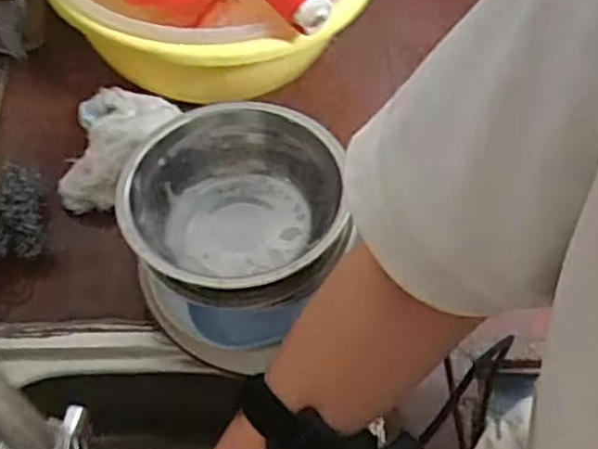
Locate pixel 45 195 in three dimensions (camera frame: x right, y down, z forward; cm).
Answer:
(-22.0, -2.5, 58.9)

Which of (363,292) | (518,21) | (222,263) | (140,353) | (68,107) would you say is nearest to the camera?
(518,21)

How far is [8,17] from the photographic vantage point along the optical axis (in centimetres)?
65.6

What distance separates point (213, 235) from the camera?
19.83 inches

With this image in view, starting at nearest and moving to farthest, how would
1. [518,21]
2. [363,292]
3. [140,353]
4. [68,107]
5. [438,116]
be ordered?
[518,21], [438,116], [363,292], [140,353], [68,107]

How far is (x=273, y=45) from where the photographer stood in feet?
1.887

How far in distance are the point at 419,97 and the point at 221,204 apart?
0.233 meters

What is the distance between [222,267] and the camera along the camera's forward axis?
488mm

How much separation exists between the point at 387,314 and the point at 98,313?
0.982 feet

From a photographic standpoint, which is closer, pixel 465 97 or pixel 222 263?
pixel 465 97

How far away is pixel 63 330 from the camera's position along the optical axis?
55.0 centimetres

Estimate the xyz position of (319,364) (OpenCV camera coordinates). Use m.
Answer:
(0.010, 0.074, 0.377)

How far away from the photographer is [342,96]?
73.2cm

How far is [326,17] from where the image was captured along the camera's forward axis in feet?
1.837

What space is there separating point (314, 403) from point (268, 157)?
0.202 metres

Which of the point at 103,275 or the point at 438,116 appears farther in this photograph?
the point at 103,275

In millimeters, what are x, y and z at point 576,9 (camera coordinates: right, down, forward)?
(93, -73, 240)

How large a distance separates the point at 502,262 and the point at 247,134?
261 millimetres

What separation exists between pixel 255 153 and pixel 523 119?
278 mm

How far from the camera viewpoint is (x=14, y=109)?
73.6 cm

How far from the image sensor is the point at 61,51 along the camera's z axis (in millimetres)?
804

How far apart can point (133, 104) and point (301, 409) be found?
36.3 centimetres
